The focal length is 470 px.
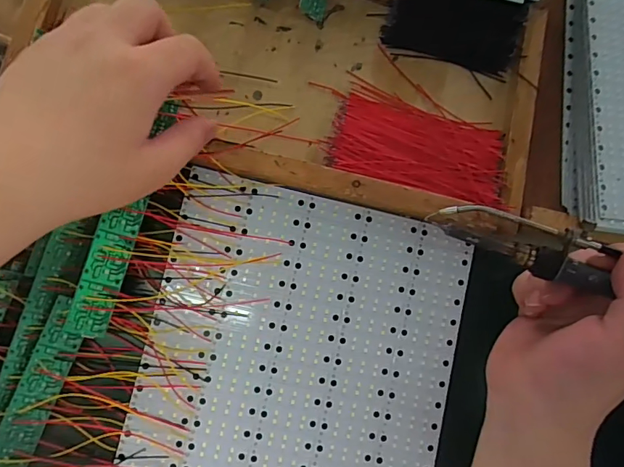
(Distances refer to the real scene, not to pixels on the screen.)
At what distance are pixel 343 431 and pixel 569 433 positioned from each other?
15.3 cm

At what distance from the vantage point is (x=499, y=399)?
0.301m

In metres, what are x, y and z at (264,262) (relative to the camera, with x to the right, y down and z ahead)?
(-0.036, 0.022, 0.355)

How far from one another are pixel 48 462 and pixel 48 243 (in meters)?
0.150

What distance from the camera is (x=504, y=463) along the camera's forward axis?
0.964ft

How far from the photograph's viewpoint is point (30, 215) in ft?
0.734

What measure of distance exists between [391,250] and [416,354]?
8.3 centimetres

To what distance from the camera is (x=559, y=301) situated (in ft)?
0.938

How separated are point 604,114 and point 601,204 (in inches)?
2.78

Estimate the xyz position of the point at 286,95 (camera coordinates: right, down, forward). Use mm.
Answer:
(-20, -110, 370)

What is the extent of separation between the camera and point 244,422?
1.125 ft

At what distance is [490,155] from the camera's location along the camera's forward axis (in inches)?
14.44

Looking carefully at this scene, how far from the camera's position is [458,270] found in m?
0.367

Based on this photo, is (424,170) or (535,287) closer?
(535,287)

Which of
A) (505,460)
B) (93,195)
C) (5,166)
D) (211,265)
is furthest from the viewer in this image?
(211,265)

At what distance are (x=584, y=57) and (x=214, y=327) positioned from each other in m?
0.368

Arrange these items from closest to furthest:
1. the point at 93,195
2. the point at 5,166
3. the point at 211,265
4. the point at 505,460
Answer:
the point at 5,166, the point at 93,195, the point at 505,460, the point at 211,265

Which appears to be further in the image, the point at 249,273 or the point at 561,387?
the point at 249,273

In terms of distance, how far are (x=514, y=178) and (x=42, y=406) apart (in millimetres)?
379

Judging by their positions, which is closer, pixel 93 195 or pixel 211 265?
pixel 93 195

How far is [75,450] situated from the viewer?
32.4 centimetres

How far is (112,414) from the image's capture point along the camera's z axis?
332 mm

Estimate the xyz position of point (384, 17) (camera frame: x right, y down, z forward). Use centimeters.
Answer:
(5.9, -17.7, 38.2)
